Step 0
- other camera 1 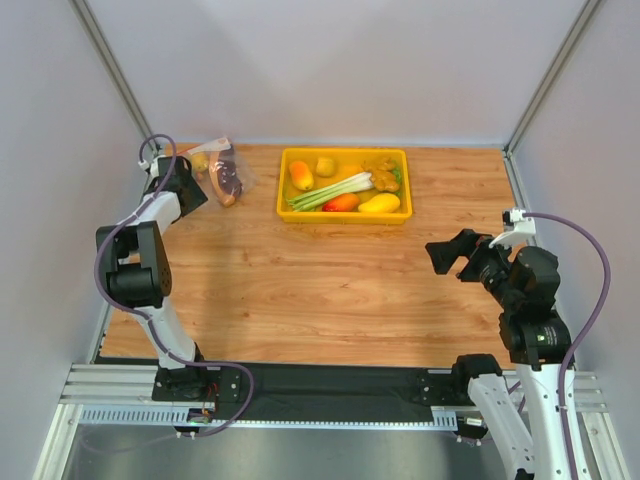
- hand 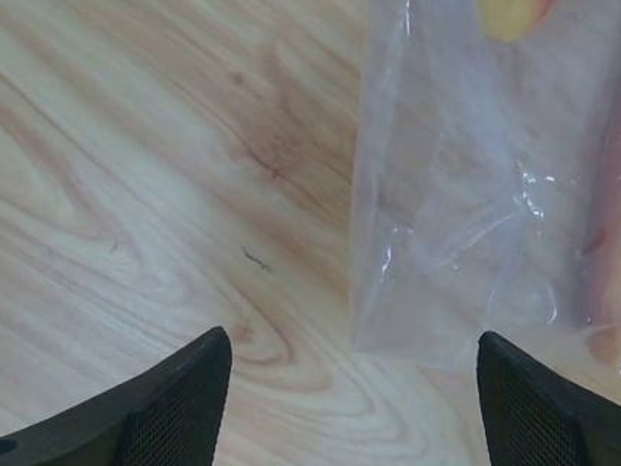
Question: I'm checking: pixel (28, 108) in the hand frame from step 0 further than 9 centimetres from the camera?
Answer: yes

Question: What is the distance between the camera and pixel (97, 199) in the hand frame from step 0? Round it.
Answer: ~20 centimetres

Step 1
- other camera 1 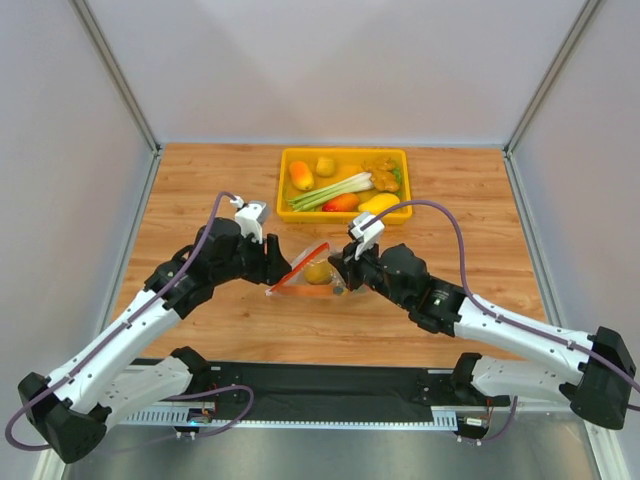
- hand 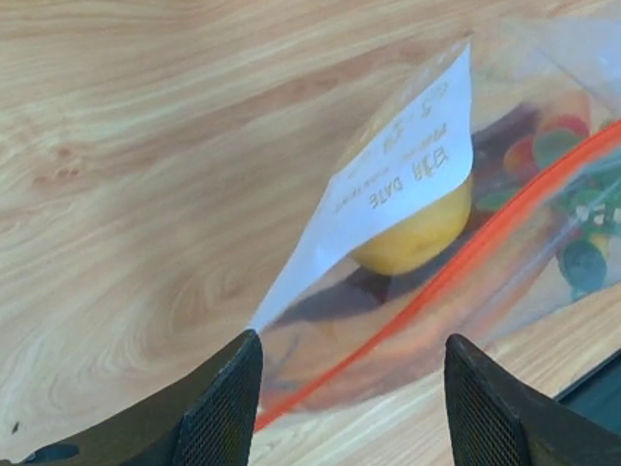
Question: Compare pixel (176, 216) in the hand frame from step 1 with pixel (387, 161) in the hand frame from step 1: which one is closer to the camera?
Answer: pixel (387, 161) in the hand frame from step 1

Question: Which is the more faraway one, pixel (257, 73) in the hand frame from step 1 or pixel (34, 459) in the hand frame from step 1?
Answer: pixel (257, 73) in the hand frame from step 1

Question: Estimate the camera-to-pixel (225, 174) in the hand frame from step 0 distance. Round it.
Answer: ~20 centimetres

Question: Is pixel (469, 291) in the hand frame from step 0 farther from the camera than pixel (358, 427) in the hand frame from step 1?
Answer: no

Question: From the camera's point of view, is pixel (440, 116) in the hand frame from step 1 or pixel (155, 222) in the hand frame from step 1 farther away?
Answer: pixel (155, 222) in the hand frame from step 1

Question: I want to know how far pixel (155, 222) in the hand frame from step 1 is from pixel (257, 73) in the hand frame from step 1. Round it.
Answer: ~11 centimetres

